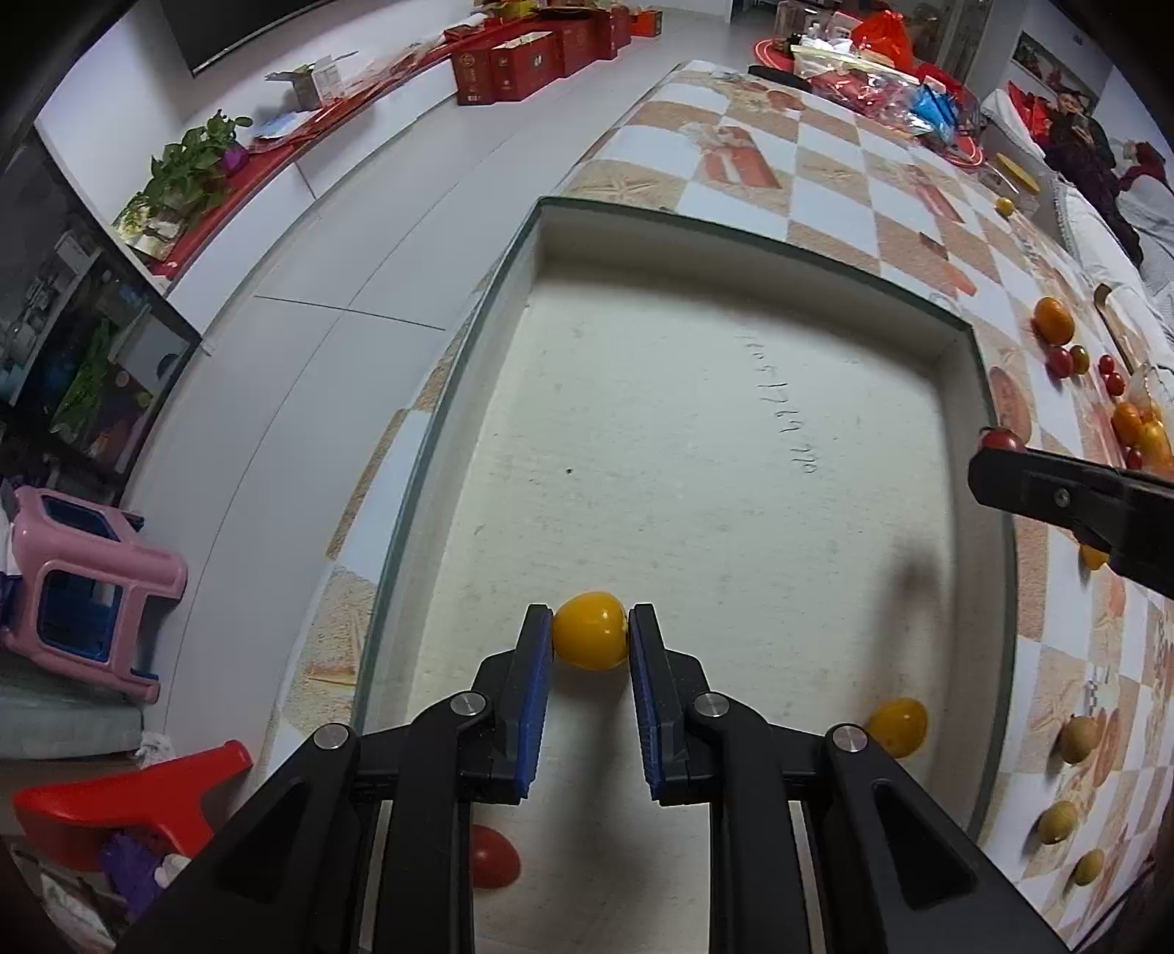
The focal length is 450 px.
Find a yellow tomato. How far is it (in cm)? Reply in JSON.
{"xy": [591, 632], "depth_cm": 11.4}
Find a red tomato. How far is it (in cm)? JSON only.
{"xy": [494, 857], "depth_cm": 10.1}
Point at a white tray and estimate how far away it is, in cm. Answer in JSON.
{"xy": [734, 441], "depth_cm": 15.9}
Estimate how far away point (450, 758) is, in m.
0.064
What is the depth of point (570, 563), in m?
0.145
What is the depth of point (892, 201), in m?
0.234
